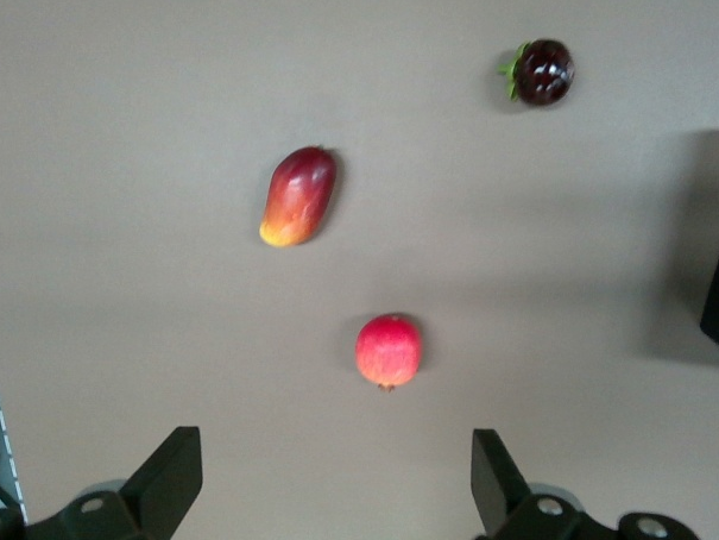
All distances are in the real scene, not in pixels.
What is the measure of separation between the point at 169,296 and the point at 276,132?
25.5cm

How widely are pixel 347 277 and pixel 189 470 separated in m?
0.42

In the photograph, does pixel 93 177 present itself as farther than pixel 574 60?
Yes

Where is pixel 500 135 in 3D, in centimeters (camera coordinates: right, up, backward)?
(15.4, 14.7, -50.1)

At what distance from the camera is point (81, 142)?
0.58m

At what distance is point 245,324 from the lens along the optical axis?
593mm

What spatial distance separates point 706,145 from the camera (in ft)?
1.55

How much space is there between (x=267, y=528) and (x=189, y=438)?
1.998 ft

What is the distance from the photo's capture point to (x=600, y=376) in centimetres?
53.6

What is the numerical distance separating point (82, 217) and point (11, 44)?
0.22m

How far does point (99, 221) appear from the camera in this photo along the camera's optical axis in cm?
59.6

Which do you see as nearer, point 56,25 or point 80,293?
point 56,25

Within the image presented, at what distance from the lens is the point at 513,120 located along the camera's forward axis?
1.627 feet

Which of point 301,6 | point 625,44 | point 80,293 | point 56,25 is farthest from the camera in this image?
point 80,293

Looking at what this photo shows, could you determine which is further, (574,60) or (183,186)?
(183,186)

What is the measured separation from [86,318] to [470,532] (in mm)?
594

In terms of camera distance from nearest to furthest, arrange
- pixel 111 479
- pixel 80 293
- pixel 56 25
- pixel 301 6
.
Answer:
pixel 301 6
pixel 56 25
pixel 80 293
pixel 111 479

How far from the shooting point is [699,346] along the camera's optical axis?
0.51m

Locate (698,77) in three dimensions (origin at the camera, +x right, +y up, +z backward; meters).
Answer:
(0.342, 0.194, -0.461)

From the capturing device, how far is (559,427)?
1.823 feet

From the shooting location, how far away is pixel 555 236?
0.51 m

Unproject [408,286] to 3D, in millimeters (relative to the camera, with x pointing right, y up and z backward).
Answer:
(58, -19, -550)

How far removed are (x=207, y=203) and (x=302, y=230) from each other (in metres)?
0.14
